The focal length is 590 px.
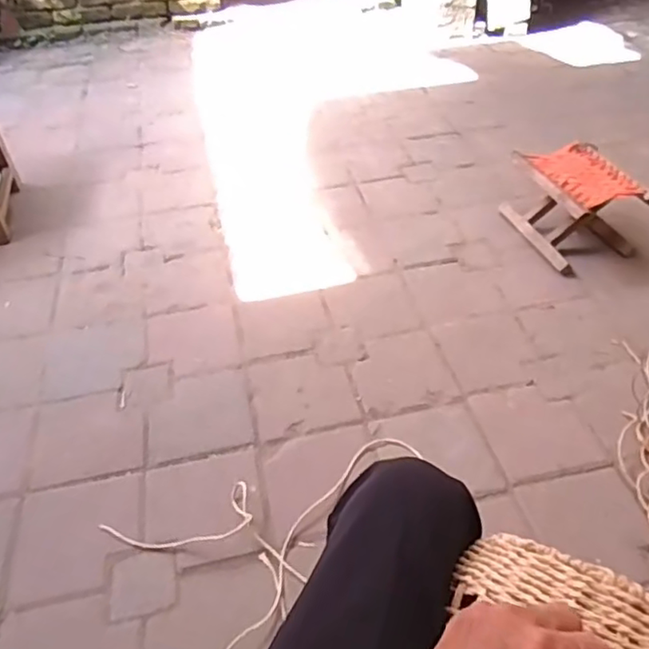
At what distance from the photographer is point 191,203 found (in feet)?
5.615

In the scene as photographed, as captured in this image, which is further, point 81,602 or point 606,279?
point 606,279

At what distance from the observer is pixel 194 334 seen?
131.0cm

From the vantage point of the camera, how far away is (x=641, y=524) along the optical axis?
987 millimetres

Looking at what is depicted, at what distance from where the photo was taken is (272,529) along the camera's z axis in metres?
0.979

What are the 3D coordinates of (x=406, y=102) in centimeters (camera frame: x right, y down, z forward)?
(31.1, -84.0, 221.6)

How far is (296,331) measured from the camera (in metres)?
1.311

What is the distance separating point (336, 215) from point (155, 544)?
0.990m

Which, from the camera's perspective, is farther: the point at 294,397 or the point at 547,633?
the point at 294,397

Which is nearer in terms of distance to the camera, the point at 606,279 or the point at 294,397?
the point at 294,397

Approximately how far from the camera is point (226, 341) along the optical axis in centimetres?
128.2

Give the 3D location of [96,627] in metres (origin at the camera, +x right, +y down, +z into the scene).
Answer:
(-0.332, 0.442, 0.893)

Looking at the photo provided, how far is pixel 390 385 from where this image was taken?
1192 millimetres

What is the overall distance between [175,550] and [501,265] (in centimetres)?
97.0

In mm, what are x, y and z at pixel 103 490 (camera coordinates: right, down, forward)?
(-377, 283, 1038)

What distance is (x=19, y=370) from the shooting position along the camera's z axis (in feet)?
4.179

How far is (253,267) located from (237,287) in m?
0.086

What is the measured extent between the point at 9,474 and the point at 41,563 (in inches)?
8.47

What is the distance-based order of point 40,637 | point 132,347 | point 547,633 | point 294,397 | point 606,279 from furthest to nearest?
point 606,279 → point 132,347 → point 294,397 → point 40,637 → point 547,633

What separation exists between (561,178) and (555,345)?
43.0cm

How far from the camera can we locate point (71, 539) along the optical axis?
3.210 ft

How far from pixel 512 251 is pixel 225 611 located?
104.9 cm

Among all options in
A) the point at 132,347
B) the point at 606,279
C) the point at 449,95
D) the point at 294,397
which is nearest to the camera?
the point at 294,397
